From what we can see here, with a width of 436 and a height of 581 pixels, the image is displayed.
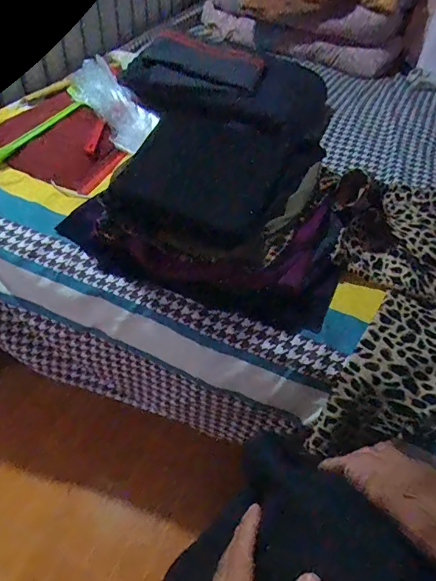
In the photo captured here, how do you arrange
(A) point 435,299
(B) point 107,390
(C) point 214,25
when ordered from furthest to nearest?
(C) point 214,25 → (B) point 107,390 → (A) point 435,299

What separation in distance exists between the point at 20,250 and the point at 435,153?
0.956m

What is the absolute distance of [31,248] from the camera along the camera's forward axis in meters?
0.766

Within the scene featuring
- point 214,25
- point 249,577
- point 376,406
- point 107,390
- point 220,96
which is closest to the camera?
point 249,577

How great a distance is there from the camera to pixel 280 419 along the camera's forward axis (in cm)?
75.8

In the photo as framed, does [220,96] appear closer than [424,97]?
Yes

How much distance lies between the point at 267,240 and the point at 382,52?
75.1 cm

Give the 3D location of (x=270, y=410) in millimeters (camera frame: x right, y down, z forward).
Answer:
(89, 207, 751)

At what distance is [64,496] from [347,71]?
4.306 feet

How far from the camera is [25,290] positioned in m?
0.775

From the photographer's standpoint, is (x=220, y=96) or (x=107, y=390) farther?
(x=107, y=390)

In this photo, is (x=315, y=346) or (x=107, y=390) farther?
(x=107, y=390)

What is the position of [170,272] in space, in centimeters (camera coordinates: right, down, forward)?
(-7.8, -2.9, 71.3)

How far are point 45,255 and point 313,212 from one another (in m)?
0.466

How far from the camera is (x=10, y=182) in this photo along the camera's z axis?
0.835 m

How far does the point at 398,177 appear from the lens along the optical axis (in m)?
0.951

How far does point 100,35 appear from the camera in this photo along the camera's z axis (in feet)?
4.035

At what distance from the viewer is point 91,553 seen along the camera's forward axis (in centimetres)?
93.6

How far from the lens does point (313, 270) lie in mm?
701

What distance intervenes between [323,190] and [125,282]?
37.7cm

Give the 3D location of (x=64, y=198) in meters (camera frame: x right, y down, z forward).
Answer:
(-0.291, -0.174, 0.831)

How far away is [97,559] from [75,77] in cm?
105.5

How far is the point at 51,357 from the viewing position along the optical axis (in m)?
0.914
